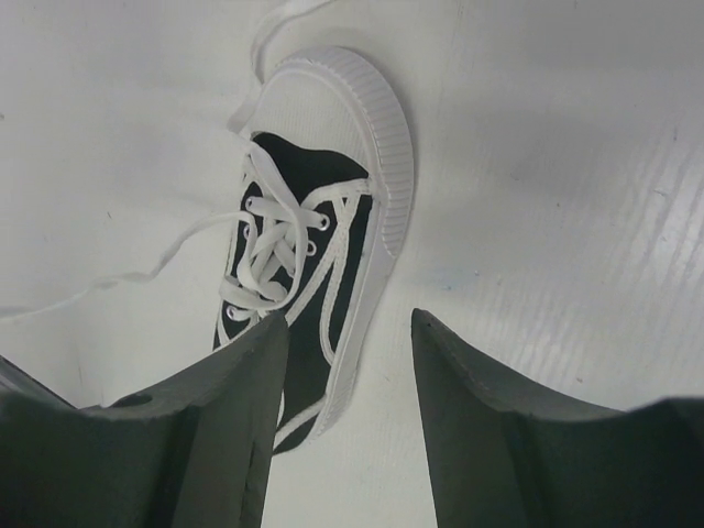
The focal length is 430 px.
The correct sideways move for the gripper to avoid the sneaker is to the right.
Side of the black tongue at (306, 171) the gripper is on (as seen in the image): right
